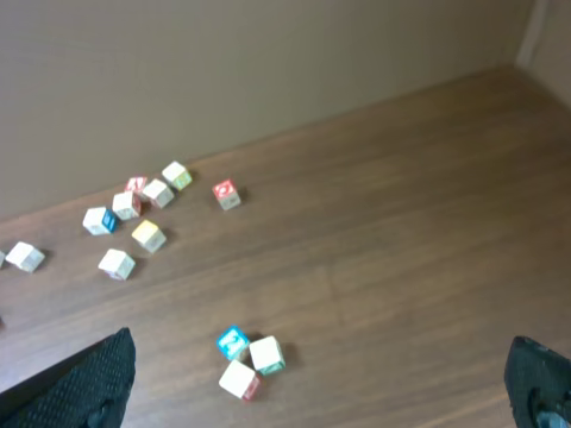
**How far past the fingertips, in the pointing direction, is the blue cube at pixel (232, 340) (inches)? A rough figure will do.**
11 inches

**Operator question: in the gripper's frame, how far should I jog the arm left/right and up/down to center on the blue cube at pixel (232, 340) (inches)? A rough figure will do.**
Left: 4 inches; down: 10 inches

